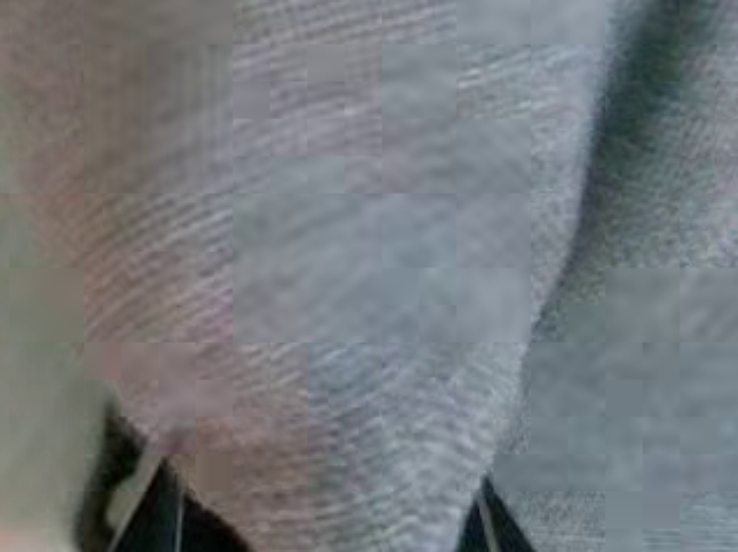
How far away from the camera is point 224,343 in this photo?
62 millimetres

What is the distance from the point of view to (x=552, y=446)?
10.5 centimetres

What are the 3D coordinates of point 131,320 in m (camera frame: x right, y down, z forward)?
(-0.016, 0.003, 0.065)

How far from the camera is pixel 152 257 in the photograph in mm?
63

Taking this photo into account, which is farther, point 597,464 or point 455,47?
point 597,464

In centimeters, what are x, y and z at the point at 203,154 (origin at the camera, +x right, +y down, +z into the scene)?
(-1.1, -0.8, 6.4)

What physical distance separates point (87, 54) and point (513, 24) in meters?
0.03

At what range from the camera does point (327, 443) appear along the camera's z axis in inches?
2.42

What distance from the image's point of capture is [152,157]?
0.07 metres

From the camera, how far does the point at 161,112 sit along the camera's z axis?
66mm

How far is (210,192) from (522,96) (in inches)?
1.03

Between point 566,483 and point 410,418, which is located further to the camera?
point 566,483

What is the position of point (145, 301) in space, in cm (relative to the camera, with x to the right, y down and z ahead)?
(-1.5, 0.2, 6.4)

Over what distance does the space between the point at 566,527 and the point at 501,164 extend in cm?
5.5

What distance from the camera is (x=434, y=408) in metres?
0.06

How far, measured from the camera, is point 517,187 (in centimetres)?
7.5

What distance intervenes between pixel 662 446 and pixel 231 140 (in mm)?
67

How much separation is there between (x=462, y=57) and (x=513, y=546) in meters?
0.04

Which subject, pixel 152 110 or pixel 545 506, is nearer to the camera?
pixel 152 110

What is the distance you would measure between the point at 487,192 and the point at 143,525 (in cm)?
3.6

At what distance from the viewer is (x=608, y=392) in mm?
104
